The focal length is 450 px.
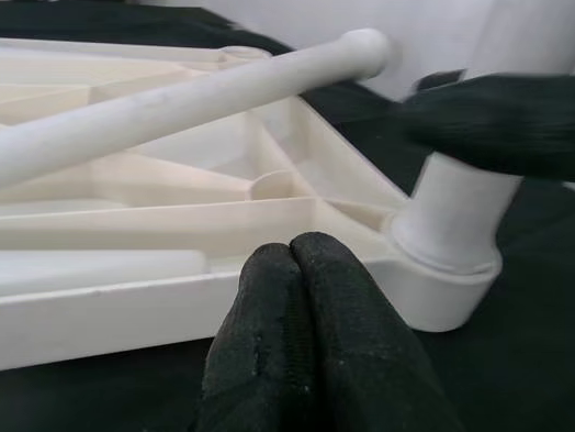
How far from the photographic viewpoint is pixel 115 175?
0.250 metres

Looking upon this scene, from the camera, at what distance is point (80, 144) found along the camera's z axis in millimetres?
219

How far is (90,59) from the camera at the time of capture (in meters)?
0.349

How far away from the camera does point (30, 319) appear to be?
0.542 feet

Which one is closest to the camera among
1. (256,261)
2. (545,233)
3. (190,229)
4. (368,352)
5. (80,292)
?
(368,352)

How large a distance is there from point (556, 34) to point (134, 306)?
0.615ft

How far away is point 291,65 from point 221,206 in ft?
0.528

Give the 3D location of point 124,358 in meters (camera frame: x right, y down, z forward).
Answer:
(-0.071, 0.062, 0.192)

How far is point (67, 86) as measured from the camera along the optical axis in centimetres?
33.8

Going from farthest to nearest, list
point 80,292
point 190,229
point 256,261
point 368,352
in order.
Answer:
1. point 190,229
2. point 80,292
3. point 256,261
4. point 368,352

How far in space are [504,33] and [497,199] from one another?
0.219ft

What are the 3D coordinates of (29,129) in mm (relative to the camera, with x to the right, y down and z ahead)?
(-124, -42, 207)

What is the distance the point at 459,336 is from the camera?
224 mm

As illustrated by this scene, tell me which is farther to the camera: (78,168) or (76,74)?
(76,74)

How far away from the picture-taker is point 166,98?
0.252m

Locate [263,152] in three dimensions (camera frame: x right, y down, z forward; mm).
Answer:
(-17, -45, 318)

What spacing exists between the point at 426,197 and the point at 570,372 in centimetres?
10.9

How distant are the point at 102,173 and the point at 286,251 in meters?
0.191

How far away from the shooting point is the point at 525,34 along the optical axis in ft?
0.540

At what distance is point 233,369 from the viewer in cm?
6.0

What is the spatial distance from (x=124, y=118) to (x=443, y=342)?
19.9 cm

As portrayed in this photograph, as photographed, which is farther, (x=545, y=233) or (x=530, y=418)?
(x=545, y=233)

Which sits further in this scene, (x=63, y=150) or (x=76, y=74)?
(x=76, y=74)
